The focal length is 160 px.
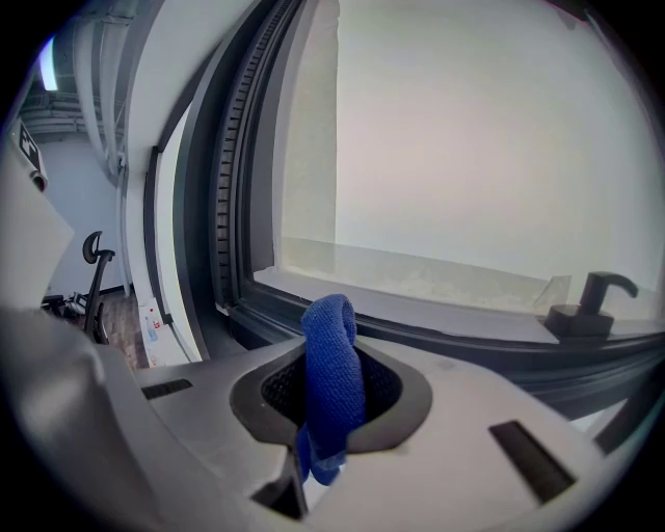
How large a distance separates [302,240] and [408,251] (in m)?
0.12

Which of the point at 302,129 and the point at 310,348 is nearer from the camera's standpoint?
the point at 310,348

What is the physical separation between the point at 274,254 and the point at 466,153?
0.810 feet

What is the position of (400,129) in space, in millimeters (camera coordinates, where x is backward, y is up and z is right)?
(-125, 134, 66)

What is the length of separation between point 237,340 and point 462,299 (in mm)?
287

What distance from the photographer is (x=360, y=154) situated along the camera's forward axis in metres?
0.15

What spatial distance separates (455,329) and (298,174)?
0.23 metres

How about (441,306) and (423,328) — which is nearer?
(423,328)

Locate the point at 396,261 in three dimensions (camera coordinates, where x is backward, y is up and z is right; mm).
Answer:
(-151, -1, 61)

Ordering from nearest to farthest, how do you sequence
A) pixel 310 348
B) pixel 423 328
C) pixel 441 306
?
1. pixel 310 348
2. pixel 423 328
3. pixel 441 306

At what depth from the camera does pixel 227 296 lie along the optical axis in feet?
0.55

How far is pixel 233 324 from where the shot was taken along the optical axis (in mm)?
180

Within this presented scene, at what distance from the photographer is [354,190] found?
0.16 metres

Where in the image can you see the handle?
(585, 303)

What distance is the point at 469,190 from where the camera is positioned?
110mm

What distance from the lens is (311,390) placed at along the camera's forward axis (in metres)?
0.06

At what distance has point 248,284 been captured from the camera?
175 mm

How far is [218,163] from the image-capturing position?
132 millimetres
